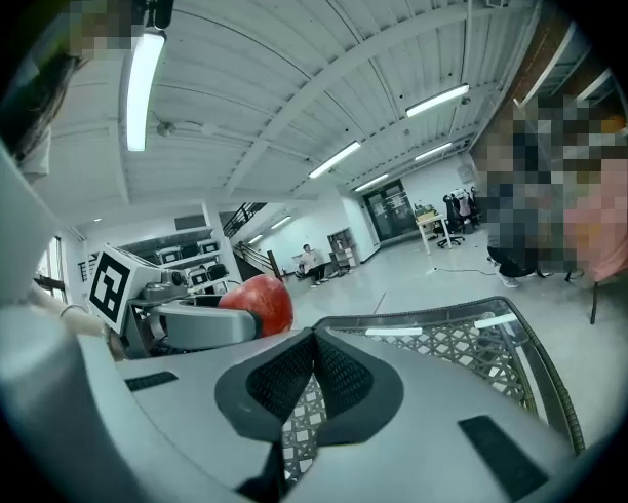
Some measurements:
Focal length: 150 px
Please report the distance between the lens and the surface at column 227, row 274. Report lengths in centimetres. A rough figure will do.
That's 237cm.
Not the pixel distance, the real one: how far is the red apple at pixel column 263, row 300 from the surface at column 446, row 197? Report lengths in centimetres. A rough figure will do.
roughly 449cm
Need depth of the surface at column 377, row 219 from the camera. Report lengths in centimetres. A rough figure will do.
It's roughly 541cm from the lens.
